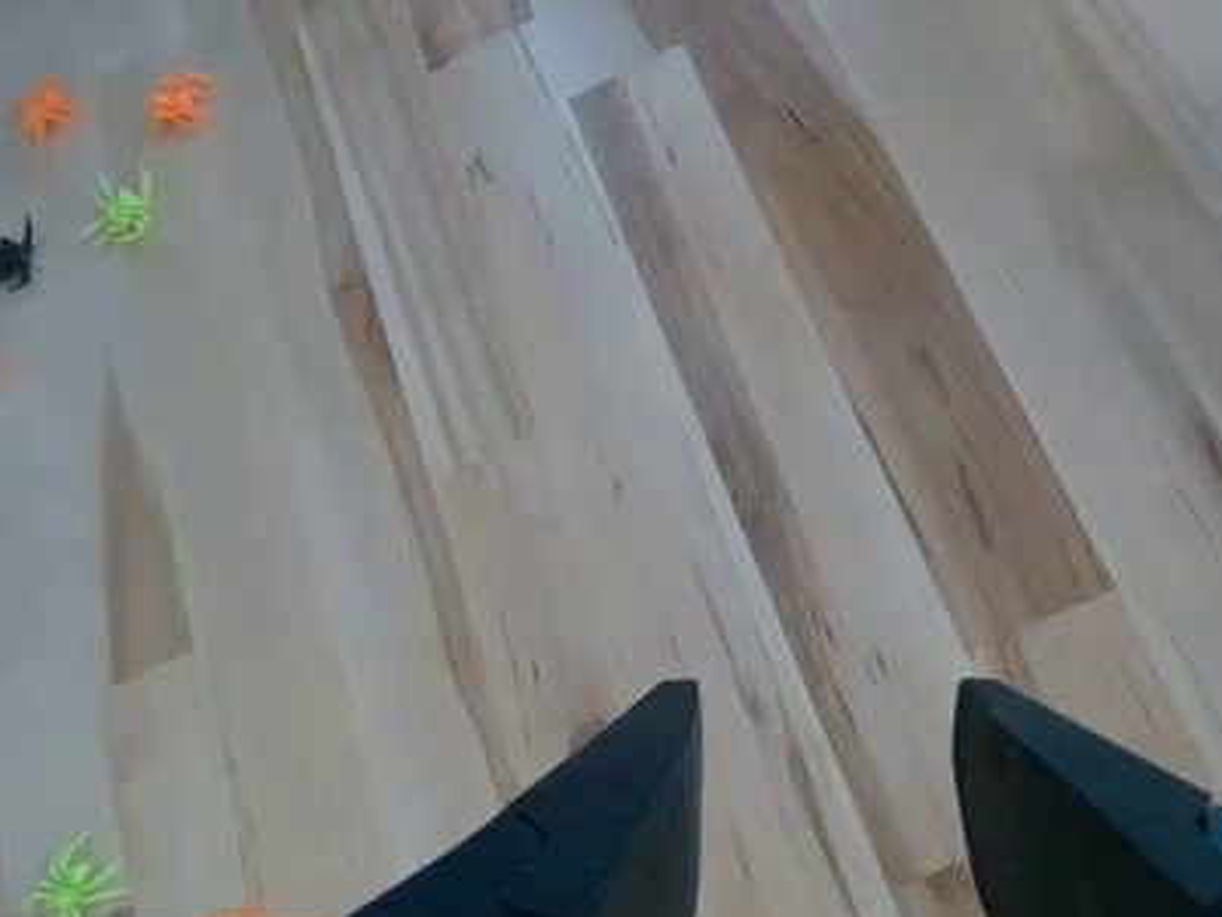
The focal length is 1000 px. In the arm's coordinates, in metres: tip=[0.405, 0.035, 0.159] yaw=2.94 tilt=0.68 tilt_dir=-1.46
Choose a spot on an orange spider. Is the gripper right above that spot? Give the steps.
Orange spider: at (184, 93)
Spot straight below the gripper: (940, 794)
Offset right in the image ≈ -0.276 m
Offset up in the image ≈ 0.267 m
Image right, in the arm's axes = (cos(yaw), sin(yaw)) = (cos(2.94), sin(2.94)) = (-0.980, 0.200)
Image up, in the arm's axes = (-sin(yaw), cos(yaw)) = (-0.200, -0.980)
Move = offset right × image right + offset up × image up = -0.276 × (-0.980, 0.200) + 0.267 × (-0.200, -0.980) = (0.217, -0.317) m
Target = tip + move = (0.405, 0.035) + (0.217, -0.317) = (0.622, -0.282) m
Distance to move = √(0.217² + (-0.317)²) = 0.384 m
Lined up (within 0.02 m)? 0.384 ≥ 0.02, so no
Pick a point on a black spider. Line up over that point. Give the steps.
Black spider: at (7, 258)
Spot straight below the gripper: (940, 794)
Offset right in the image ≈ -0.346 m
Offset up in the image ≈ 0.204 m
Image right, in the arm's axes = (cos(yaw), sin(yaw)) = (cos(2.94), sin(2.94)) = (-0.980, 0.200)
Image up, in the arm's axes = (-sin(yaw), cos(yaw)) = (-0.200, -0.980)
Move = offset right × image right + offset up × image up = -0.346 × (-0.980, 0.200) + 0.204 × (-0.200, -0.980) = (0.298, -0.269) m
Target = tip + move = (0.405, 0.035) + (0.298, -0.269) = (0.703, -0.234) m
Distance to move = √(0.298² + (-0.269)²) = 0.401 m
Lined up already (within 0.02 m)? 0.401 ≥ 0.02, so no
